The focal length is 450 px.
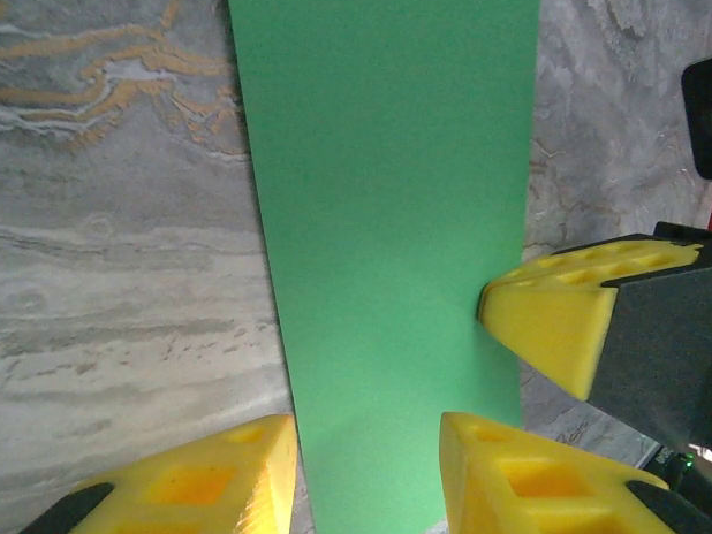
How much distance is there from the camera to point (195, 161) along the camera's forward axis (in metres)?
0.087

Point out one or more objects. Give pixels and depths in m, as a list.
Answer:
- paper [388, 199]: 0.120 m

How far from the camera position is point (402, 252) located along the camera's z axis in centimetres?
12.7

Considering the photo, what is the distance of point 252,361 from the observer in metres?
0.104

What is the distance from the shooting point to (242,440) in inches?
3.14

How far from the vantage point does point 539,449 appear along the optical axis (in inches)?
2.84

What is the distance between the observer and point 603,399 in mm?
130

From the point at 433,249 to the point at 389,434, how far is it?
0.059 m

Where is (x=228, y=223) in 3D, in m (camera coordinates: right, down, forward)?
(-0.026, -0.009, 0.094)

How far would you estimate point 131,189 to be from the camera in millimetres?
81

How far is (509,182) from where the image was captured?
152mm

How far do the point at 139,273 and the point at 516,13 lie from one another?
0.131m

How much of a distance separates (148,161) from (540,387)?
18.2 centimetres

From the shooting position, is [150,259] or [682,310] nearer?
[150,259]

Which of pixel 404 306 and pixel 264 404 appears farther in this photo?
pixel 404 306

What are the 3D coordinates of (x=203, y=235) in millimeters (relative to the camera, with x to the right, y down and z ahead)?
(-31, -6, 91)

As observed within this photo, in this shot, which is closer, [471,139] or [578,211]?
[471,139]

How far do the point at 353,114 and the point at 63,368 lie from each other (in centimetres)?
8.0
